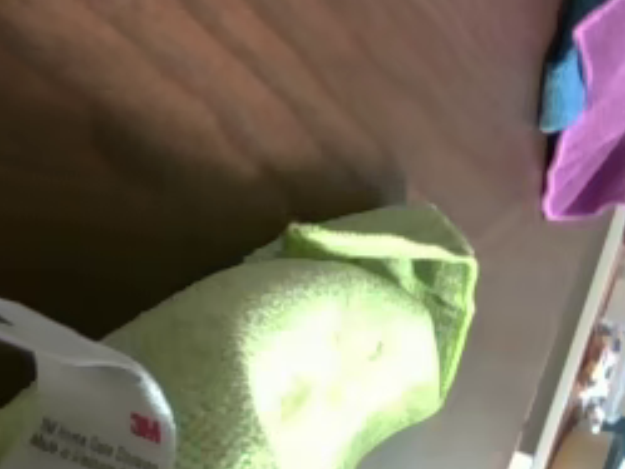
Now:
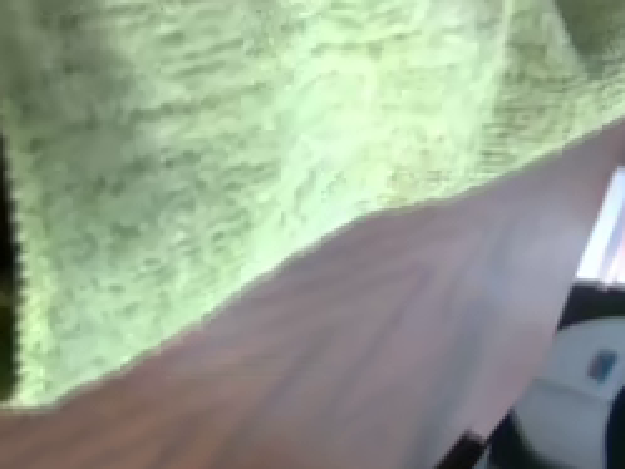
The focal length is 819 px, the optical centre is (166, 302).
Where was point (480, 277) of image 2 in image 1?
out of view
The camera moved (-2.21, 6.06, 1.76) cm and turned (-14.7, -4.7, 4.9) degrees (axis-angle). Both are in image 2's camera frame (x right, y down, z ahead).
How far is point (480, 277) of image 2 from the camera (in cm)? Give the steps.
Same point in image 1: out of view, so can't triangulate
Depth ≈ 47.4 cm
